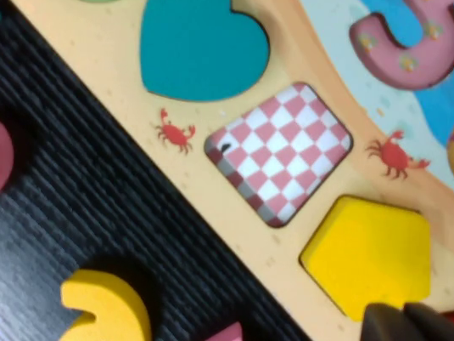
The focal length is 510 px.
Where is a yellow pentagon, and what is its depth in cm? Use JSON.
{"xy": [369, 252], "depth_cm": 14.4}
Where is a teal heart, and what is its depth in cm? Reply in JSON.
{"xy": [199, 45], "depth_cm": 13.6}
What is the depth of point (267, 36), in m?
0.138
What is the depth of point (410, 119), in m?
0.141
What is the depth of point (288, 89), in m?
0.143
